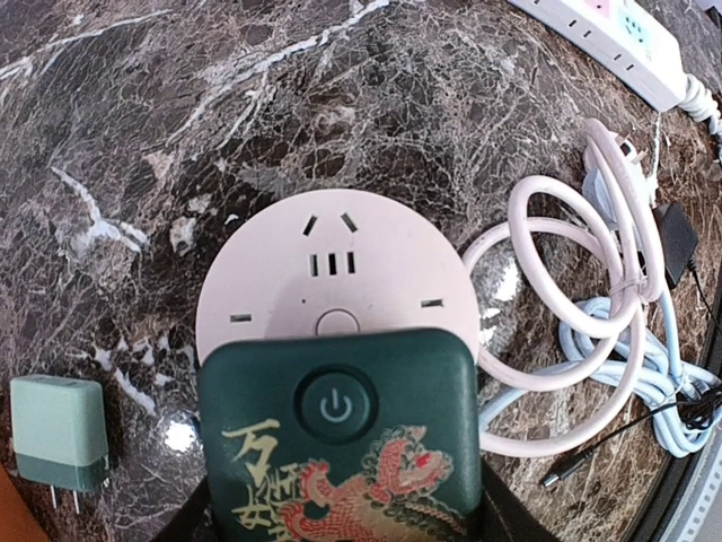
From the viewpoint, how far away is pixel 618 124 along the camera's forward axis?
210 mm

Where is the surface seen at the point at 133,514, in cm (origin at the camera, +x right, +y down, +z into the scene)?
(-10.2, 11.3, 13.7)

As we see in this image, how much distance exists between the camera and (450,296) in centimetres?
13.3

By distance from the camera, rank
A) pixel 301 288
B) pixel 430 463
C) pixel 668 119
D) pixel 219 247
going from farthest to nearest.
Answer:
pixel 668 119 > pixel 219 247 > pixel 301 288 > pixel 430 463

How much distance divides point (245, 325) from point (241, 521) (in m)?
0.076

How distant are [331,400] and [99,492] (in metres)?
0.156

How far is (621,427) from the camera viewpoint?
0.604 feet

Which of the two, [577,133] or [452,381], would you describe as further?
[577,133]

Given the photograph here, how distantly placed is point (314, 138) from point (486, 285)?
10.6 cm

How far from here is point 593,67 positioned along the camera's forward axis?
0.213 metres

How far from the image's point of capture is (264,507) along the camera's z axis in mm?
65

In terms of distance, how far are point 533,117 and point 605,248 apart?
88 mm

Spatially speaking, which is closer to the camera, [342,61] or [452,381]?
[452,381]

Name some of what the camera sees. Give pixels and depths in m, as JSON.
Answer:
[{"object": "dark green dragon plug", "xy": [340, 435], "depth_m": 0.067}, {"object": "round pink socket", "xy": [328, 264], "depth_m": 0.134}, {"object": "small green adapter", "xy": [59, 435], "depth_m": 0.114}]

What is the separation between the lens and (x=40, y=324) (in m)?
0.140

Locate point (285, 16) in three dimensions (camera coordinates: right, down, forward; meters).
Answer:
(-0.035, -0.139, 0.177)

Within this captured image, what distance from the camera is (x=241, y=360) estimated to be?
0.071 m

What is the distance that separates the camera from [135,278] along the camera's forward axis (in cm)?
15.1
